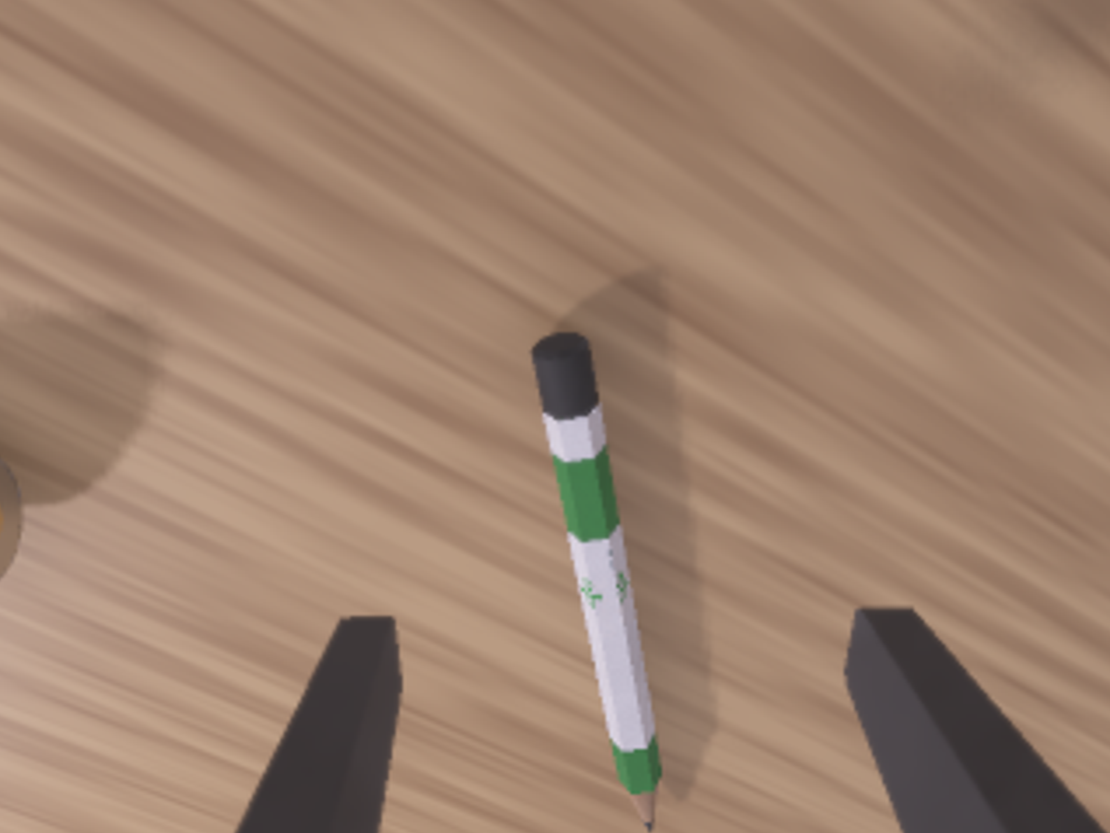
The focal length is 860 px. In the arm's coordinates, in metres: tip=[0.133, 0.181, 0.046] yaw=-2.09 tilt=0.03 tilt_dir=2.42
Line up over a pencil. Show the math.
Pencil: at (600, 558)
Spot straight below the gripper: (602, 470)
Offset right in the picture ≈ 0.000 m
Offset up in the picture ≈ -0.018 m
Picture right, in the arm's axes = (cos(yaw), sin(yaw)) = (cos(-2.09), sin(-2.09)) = (-0.496, -0.868)
Picture up, in the arm's axes = (-sin(yaw), cos(yaw)) = (0.868, -0.496)
Move = offset right × picture right + offset up × picture up = 0.000 × (-0.496, -0.868) + (-0.018) × (0.868, -0.496) = (-0.016, 0.009) m
Goal = tip + move = (0.133, 0.181) + (-0.016, 0.009) = (0.117, 0.190) m
Length of the move = √((-0.016)² + 0.009²) = 0.018 m
Lined up to begin with (within 0.02 m)? 0.018 < 0.02, so yes
